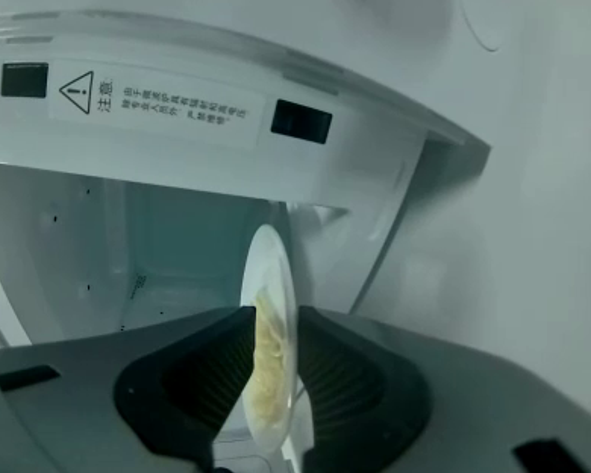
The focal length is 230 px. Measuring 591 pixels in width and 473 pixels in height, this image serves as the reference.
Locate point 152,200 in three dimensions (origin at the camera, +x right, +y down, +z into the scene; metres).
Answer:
(-0.218, -0.049, 0.309)

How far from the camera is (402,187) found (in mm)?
108

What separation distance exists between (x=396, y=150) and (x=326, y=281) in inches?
3.23

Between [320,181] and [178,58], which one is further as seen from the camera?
[320,181]

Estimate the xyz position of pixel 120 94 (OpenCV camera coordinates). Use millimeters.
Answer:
(-56, -43, 52)

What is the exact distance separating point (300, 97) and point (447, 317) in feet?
0.400

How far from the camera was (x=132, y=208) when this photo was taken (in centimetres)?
29.8

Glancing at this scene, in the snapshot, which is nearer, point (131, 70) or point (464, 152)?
point (131, 70)

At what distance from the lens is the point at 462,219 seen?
0.099 m

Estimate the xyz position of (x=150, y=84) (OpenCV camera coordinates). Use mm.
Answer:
(-45, -46, 54)

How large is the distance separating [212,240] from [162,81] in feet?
1.112

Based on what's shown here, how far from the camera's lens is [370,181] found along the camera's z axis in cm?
10.0

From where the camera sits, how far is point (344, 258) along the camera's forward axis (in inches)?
4.97

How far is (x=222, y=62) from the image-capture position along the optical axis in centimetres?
5.6

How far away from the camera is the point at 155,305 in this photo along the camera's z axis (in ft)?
1.159

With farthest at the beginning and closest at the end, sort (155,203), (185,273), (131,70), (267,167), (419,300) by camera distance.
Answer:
(185,273), (155,203), (419,300), (267,167), (131,70)

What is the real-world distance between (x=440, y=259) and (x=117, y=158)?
0.149m

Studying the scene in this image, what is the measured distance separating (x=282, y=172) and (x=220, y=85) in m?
0.039

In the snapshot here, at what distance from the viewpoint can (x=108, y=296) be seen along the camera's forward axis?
27.1 cm

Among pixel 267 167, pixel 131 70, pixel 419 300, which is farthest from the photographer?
pixel 419 300

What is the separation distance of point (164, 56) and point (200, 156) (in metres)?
0.035

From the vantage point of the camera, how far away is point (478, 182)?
0.090 meters

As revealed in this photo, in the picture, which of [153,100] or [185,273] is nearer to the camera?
[153,100]
